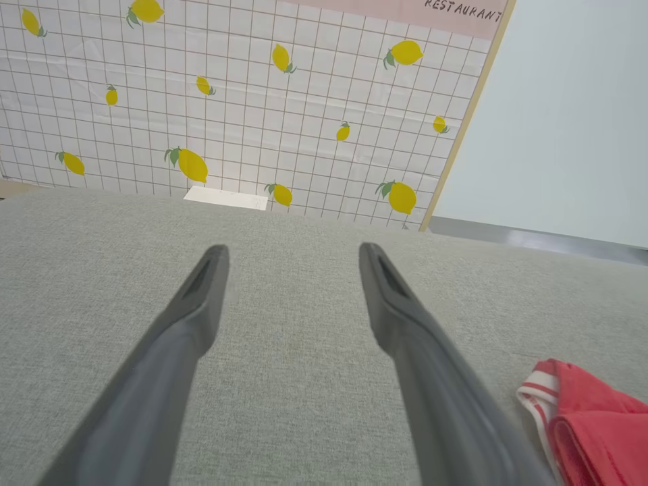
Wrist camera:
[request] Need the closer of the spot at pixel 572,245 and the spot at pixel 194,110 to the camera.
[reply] the spot at pixel 194,110
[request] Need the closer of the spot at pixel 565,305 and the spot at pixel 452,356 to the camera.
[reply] the spot at pixel 452,356
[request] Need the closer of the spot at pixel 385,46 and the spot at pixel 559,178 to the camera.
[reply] the spot at pixel 385,46
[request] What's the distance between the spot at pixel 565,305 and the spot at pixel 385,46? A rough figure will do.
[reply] approx. 26 in
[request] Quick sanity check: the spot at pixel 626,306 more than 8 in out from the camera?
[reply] yes
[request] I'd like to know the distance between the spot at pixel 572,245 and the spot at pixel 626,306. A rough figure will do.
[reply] approx. 45 in
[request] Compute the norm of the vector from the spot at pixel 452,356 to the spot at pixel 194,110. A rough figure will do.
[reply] approx. 35 in
